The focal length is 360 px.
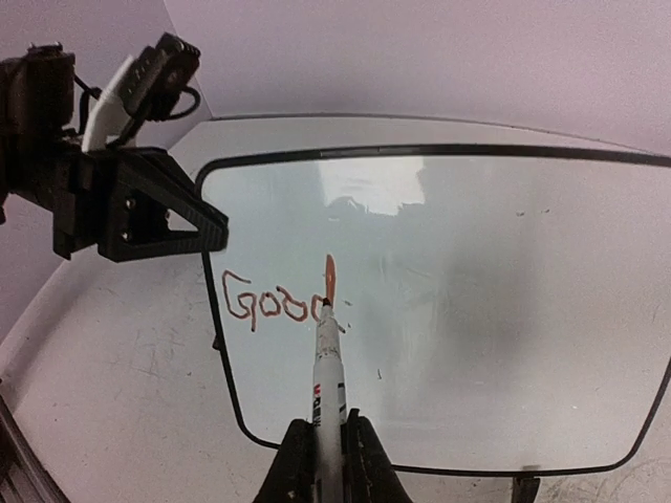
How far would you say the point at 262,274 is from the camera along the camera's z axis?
205 mm

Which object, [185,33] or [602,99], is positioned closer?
[602,99]

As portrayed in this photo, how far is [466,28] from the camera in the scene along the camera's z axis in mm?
463

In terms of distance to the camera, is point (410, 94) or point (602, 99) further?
point (410, 94)

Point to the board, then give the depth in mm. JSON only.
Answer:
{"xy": [472, 304], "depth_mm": 173}

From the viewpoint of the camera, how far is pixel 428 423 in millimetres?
202

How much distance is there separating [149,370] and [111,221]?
227mm

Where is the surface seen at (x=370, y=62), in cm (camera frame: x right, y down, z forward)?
(7.8, -34.6, 58.9)

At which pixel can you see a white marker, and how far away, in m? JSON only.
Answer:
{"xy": [327, 367], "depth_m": 0.110}

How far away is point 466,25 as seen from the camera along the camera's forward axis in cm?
45.8

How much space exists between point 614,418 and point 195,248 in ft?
0.93

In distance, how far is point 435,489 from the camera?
0.723ft

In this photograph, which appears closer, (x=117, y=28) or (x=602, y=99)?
(x=602, y=99)

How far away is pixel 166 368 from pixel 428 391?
28.3 cm

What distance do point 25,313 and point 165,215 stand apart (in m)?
0.51

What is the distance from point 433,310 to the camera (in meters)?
0.18

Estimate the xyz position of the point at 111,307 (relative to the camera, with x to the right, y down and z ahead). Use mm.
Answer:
(-298, 74, 435)

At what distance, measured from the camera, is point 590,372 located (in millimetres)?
161

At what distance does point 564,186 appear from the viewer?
143 mm
